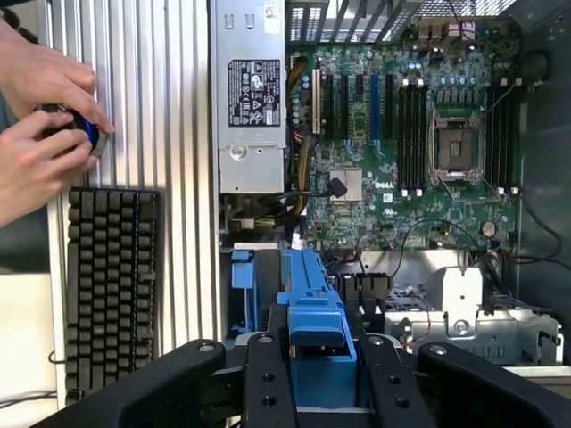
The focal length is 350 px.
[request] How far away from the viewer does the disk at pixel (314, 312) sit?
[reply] 119 millimeters.
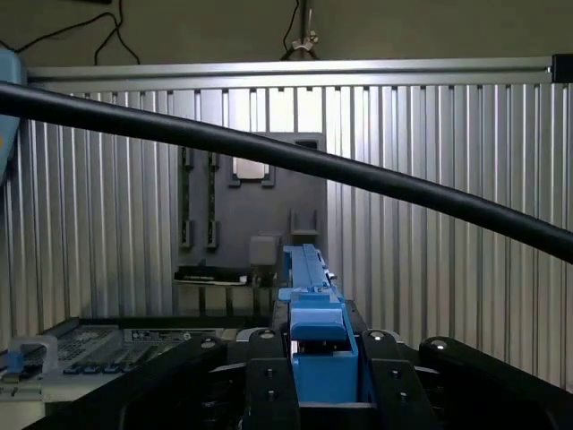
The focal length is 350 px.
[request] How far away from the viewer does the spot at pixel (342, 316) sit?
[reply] 118 millimeters.
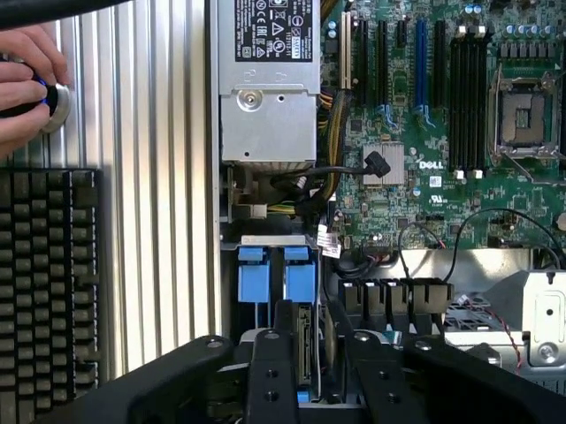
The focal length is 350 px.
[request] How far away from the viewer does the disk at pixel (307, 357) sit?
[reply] 254 millimeters.
